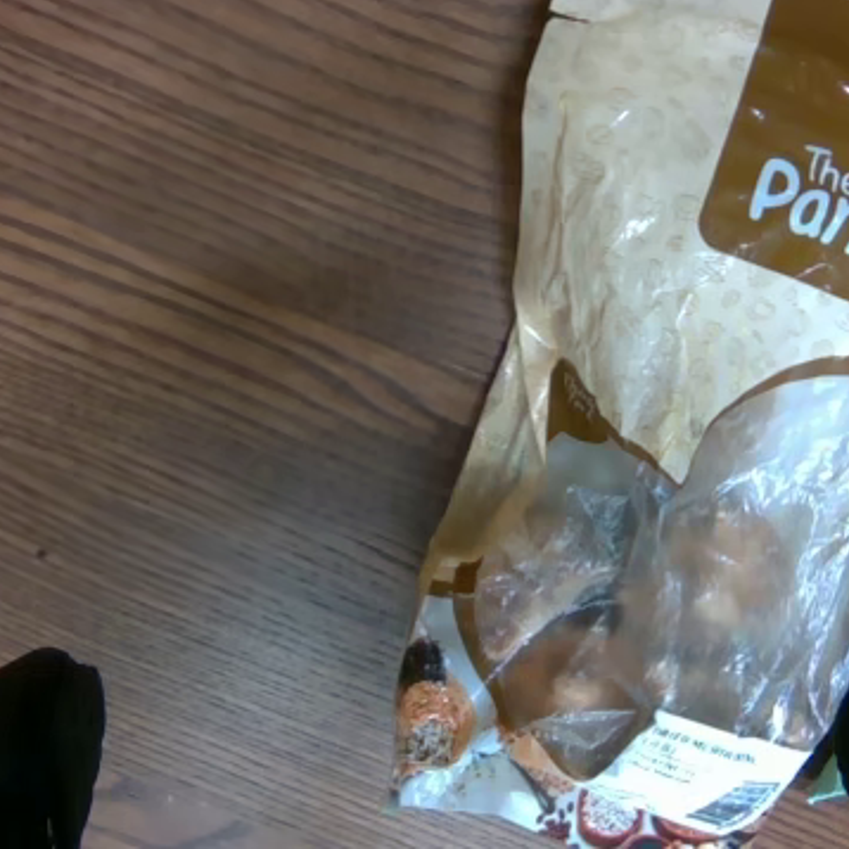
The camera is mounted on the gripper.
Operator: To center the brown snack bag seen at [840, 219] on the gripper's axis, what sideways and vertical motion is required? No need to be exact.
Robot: right by 0.08 m, then up by 0.04 m
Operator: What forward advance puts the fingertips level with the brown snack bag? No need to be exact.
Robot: 0.09 m
